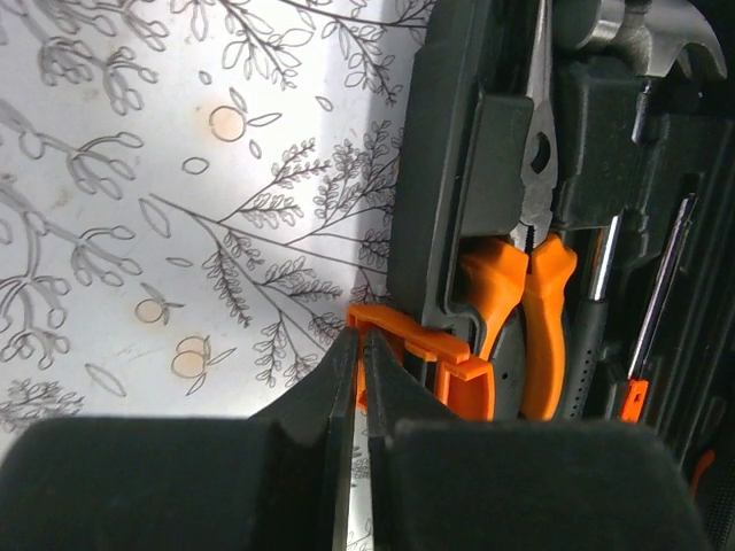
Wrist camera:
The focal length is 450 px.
Q: How much distance separates the camera from the surface at 662,84? Reply in plain English.
A: About 15.5 cm.
Q: Roughly how far is the surface at 712,74 from the surface at 544,192 in the actual scene? Reply in plain English.
A: I'd say 8.6 cm.
Q: If I'm looking through this camera, how far away is the surface at 159,45? Reply in plain English.
A: I'd estimate 10.4 cm.
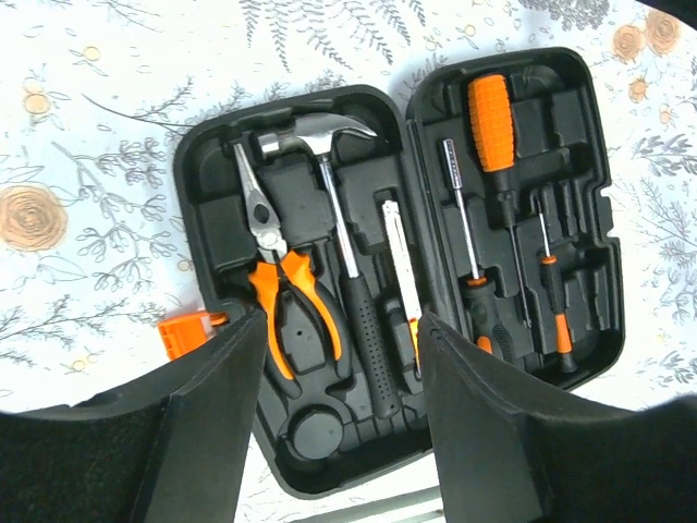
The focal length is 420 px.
Q: How much distance separates the camera from the surface at 509,263? Reply in plain English.
A: About 30.7 cm.
Q: Roughly how far is the surface at 255,134 from the surface at 195,186 in the actual scene? Reply in plain English.
A: I'd say 4.7 cm.
Q: If I'm looking through this camera, how far away is the surface at 548,230? Reply in plain English.
A: I'd estimate 31.5 cm.
